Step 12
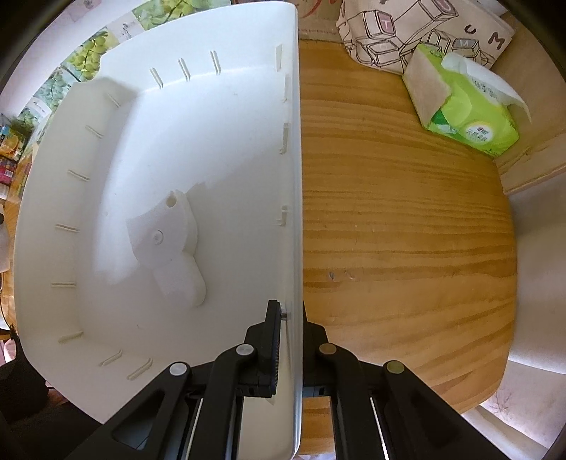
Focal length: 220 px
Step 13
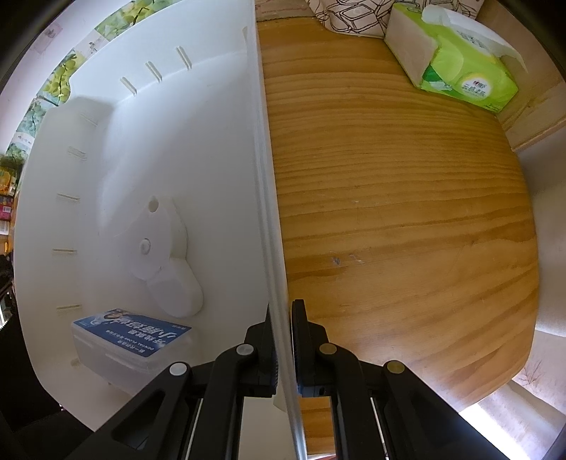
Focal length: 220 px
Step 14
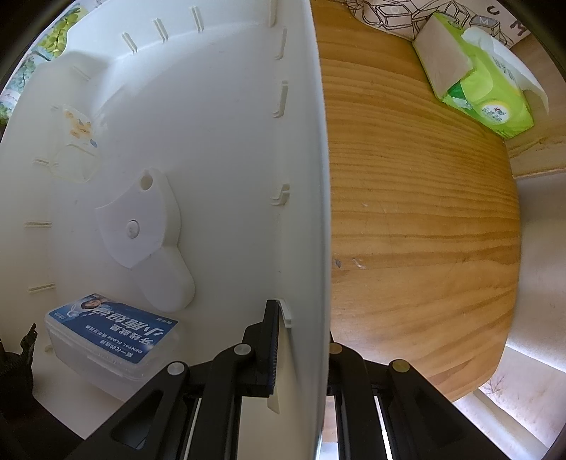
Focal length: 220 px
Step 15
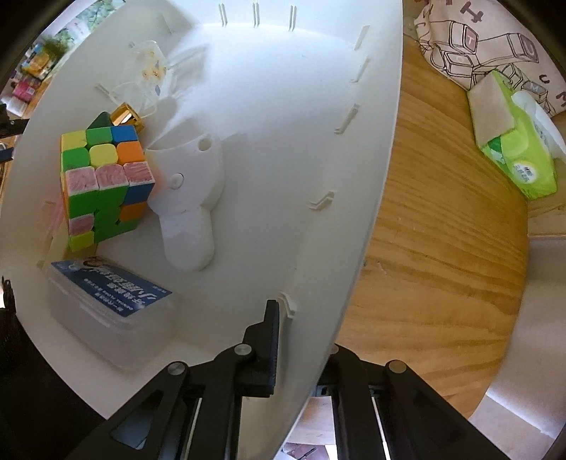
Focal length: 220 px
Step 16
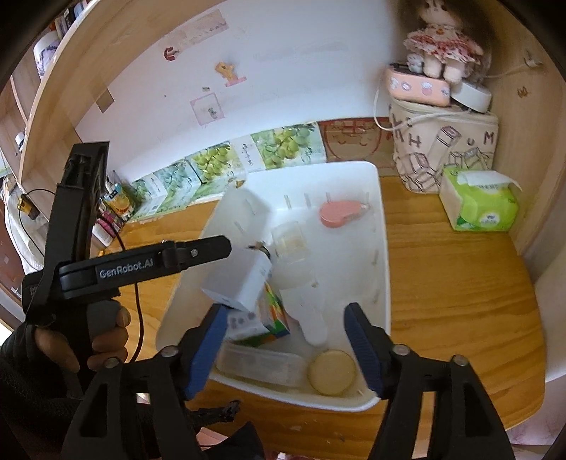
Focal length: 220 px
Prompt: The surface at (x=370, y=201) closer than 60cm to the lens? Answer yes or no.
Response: Yes

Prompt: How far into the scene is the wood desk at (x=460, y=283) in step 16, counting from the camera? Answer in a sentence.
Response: The distance from the camera to the wood desk at (x=460, y=283) in step 16 comes out to 23.3cm.

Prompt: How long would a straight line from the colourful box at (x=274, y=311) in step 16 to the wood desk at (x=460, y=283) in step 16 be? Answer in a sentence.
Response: From the colourful box at (x=274, y=311) in step 16 to the wood desk at (x=460, y=283) in step 16 it is 25.8cm.

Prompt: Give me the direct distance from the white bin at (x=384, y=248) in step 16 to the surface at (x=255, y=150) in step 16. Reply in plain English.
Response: Straight-line distance, the white bin at (x=384, y=248) in step 16 to the surface at (x=255, y=150) in step 16: 41.7cm.

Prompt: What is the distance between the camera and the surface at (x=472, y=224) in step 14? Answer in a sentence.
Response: The surface at (x=472, y=224) in step 14 appears at a camera distance of 24.2cm.

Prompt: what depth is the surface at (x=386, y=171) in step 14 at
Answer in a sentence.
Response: By my estimate, the surface at (x=386, y=171) in step 14 is 23.0cm from the camera.

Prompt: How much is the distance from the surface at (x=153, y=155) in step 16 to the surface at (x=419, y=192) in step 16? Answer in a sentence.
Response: The surface at (x=419, y=192) in step 16 lies at a distance from the surface at (x=153, y=155) in step 16 of about 70.2cm.

